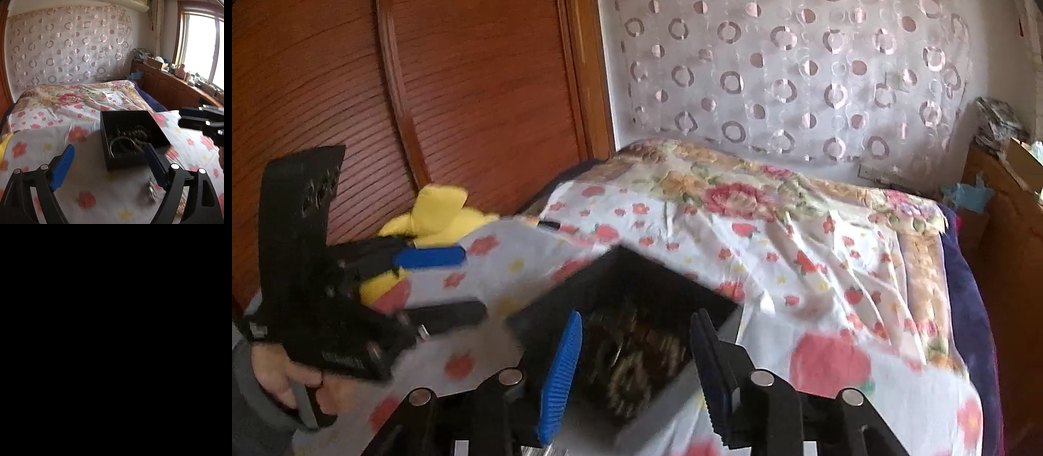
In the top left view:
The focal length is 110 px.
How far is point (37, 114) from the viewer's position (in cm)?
66.4

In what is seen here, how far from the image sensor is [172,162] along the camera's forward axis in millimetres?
203

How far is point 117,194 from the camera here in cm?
14.4

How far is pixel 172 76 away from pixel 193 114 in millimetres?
1511

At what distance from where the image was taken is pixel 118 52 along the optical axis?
1.803m

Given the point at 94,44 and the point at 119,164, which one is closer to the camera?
the point at 119,164

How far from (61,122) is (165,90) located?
4.757ft

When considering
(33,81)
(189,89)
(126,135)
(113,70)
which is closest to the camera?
(126,135)

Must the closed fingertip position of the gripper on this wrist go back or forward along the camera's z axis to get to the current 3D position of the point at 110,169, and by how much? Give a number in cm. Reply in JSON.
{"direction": "forward", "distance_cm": 4.8}

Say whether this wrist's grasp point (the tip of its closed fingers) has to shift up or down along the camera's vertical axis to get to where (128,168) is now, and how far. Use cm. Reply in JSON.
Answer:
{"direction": "down", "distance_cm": 7.1}

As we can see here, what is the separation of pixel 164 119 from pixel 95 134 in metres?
0.247

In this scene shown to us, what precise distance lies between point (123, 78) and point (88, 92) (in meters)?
1.199

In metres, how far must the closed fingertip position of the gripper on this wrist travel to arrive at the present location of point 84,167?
0.101

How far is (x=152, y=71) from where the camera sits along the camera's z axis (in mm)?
1616

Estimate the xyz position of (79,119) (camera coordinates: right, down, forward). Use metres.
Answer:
(-0.213, 0.052, 0.680)

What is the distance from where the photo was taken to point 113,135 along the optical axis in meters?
0.256

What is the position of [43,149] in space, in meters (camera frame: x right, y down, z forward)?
(-0.159, 0.086, 0.199)

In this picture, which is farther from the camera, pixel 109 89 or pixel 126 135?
pixel 109 89

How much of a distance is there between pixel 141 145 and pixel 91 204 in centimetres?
16.4

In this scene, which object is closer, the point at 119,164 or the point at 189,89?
the point at 119,164

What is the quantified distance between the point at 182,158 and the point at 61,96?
1.030 metres

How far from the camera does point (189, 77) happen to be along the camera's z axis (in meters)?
1.199

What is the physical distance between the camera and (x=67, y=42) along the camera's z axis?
1.370m

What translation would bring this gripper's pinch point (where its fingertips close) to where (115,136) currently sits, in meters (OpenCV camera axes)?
(0.011, 0.018, 0.125)

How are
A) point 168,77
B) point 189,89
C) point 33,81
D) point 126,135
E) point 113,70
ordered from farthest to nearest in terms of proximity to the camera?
1. point 113,70
2. point 33,81
3. point 168,77
4. point 189,89
5. point 126,135

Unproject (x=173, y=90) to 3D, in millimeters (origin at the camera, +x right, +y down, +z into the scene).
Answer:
(869, -314, 1311)

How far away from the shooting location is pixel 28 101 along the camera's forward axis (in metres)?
0.760
